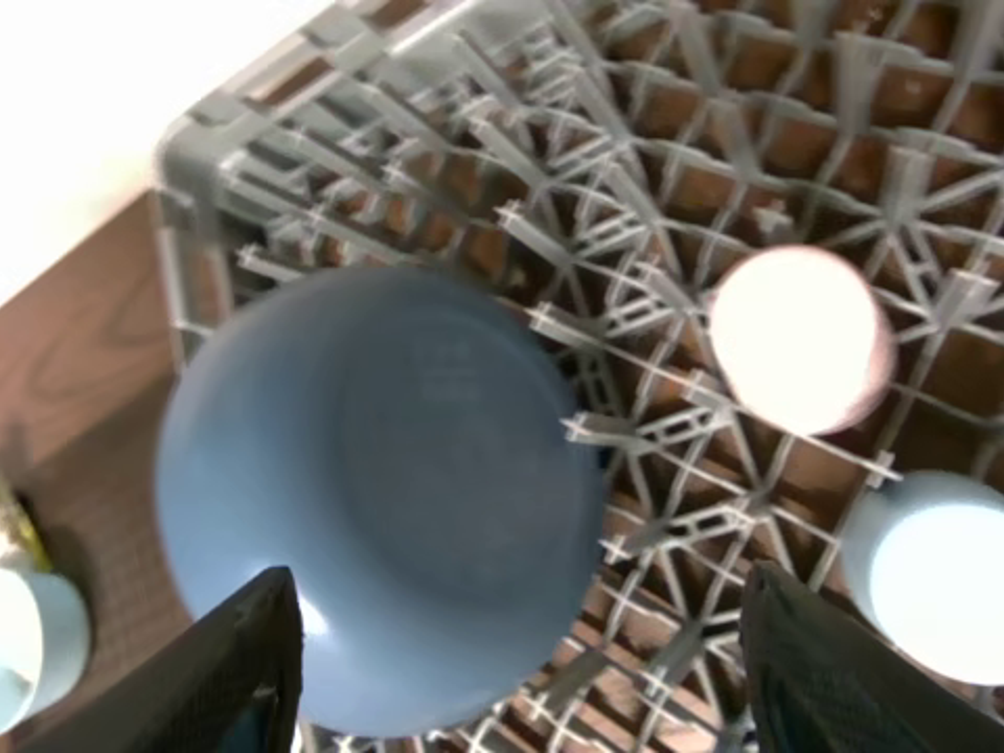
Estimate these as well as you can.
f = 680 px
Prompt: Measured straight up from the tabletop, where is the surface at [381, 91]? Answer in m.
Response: 0.037 m

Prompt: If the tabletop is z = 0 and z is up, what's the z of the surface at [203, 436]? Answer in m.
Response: 0.199 m

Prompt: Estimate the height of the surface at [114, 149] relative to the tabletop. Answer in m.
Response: 0.046 m

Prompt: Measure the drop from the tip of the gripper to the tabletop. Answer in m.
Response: 0.271 m

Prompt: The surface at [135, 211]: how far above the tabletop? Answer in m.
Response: 0.000 m

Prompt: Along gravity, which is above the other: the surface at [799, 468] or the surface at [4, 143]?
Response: the surface at [4, 143]

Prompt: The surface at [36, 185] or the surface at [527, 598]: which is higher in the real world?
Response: the surface at [527, 598]

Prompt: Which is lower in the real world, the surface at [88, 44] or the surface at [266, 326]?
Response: the surface at [88, 44]

